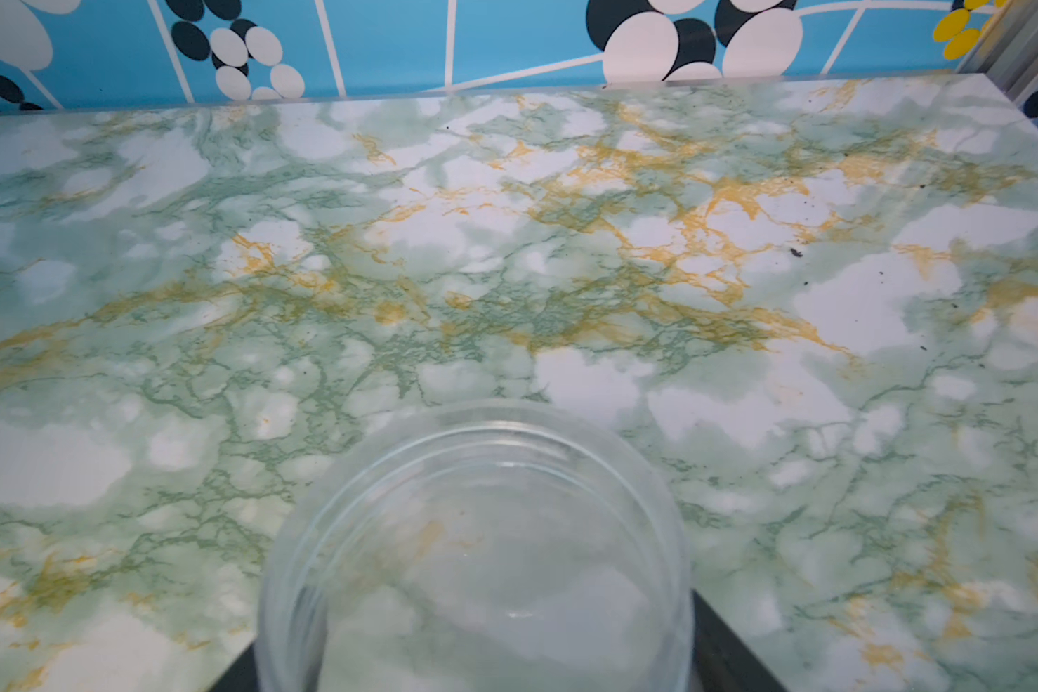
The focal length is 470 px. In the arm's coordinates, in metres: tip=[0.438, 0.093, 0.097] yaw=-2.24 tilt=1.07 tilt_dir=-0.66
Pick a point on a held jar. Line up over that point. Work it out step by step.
Held jar: pixel (474, 591)
Going straight down, the gripper lands at: (486, 651)
Error right in the image: about -0.005 m
Error up in the image: about 0.018 m
Image right, in the arm's axes = (cos(yaw), sin(yaw)) = (cos(-2.24), sin(-2.24)) = (-0.620, -0.784)
Image up, in the arm's axes = (-sin(yaw), cos(yaw)) = (0.784, -0.620)
Move = error right * image right + error up * image up = -0.005 * (-0.620, -0.784) + 0.018 * (0.784, -0.620) = (0.017, -0.007) m
New position = tip + move = (0.438, 0.093) + (0.017, -0.007) = (0.455, 0.086) m
Distance to move = sqrt(0.017^2 + (-0.007)^2) = 0.018 m
Lined up before the move (within 0.02 m)? 0.018 < 0.02, so yes
